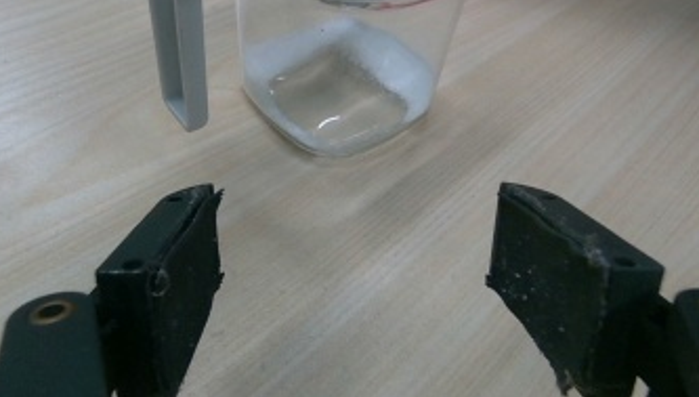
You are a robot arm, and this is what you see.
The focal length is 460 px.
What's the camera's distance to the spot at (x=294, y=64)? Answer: Depth: 156 mm.
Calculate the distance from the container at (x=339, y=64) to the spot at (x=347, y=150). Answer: About 42 mm, straight-line.
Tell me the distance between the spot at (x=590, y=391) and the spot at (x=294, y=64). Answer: 125 mm or so.
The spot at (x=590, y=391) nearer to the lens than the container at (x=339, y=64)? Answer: yes
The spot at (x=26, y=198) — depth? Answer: Roughly 153 mm.
